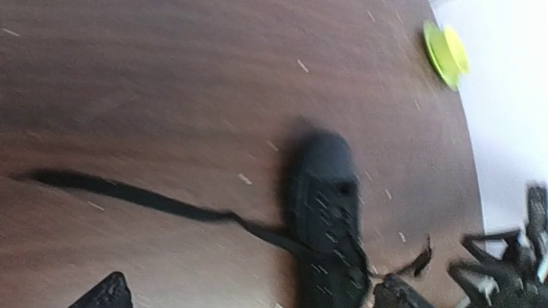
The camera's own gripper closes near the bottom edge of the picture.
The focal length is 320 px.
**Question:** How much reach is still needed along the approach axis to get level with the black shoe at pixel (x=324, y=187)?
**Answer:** ~176 mm

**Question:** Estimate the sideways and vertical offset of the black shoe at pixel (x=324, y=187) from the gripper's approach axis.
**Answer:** 64 mm to the right, 81 mm down

